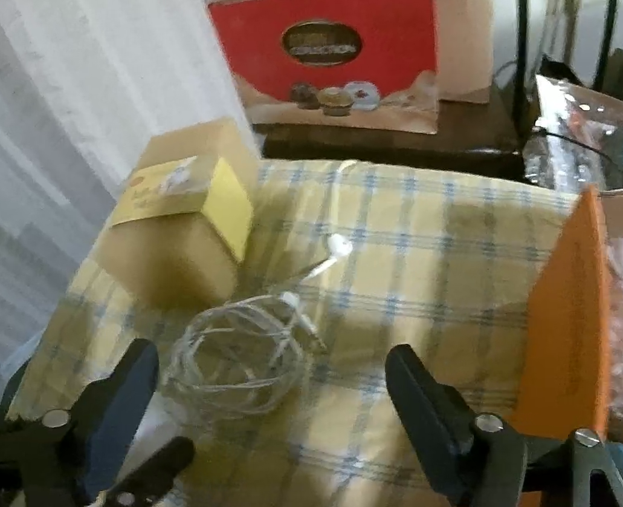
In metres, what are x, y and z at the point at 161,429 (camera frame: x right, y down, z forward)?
(-0.087, 0.105, 0.190)

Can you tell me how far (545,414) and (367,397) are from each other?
0.094 meters

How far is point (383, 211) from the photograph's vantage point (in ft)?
0.823

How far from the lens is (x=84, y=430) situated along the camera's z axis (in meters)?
0.062

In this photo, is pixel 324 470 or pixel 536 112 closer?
pixel 324 470

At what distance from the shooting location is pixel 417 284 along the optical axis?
8.58 inches

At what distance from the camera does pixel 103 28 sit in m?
0.260

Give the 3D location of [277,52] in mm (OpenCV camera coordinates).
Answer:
(-43, -292, 484)

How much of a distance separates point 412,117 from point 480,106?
15.1 centimetres

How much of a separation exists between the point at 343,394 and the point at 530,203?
182 mm

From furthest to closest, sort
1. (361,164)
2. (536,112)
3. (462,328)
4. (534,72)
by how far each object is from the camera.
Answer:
(534,72)
(536,112)
(361,164)
(462,328)

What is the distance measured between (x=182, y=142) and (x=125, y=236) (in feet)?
0.266

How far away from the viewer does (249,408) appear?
19.3 cm

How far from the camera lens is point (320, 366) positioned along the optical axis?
0.658 ft

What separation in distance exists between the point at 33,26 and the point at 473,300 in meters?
0.373

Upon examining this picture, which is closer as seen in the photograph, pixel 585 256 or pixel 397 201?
pixel 585 256

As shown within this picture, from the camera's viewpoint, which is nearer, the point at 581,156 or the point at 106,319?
the point at 106,319

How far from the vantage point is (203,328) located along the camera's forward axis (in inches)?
8.66

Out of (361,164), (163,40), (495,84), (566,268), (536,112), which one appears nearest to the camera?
(566,268)

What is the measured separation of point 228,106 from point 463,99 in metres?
0.394

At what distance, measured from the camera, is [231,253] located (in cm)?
22.5

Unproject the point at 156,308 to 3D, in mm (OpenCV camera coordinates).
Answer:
(-107, 39, 240)

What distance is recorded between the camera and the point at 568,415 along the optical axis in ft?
0.319
